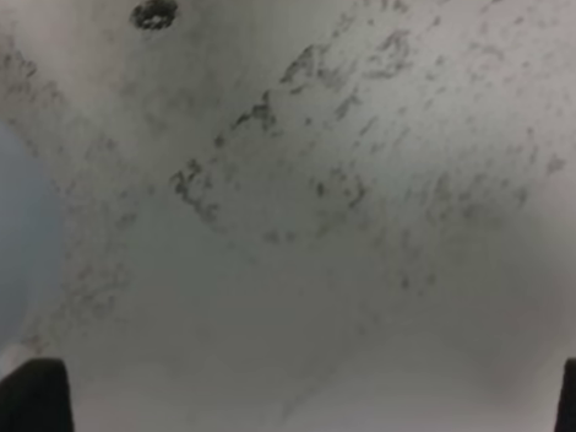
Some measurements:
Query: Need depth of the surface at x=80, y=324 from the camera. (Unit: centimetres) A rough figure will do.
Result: Roughly 18cm
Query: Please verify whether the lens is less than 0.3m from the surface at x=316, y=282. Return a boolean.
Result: True
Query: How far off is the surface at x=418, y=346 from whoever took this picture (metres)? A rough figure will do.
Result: Roughly 0.17m
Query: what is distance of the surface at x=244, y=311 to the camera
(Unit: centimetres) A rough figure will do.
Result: Roughly 17cm
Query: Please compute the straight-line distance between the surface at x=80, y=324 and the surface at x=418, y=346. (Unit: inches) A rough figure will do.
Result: Roughly 3in
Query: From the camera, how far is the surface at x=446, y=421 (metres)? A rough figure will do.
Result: Roughly 0.17m
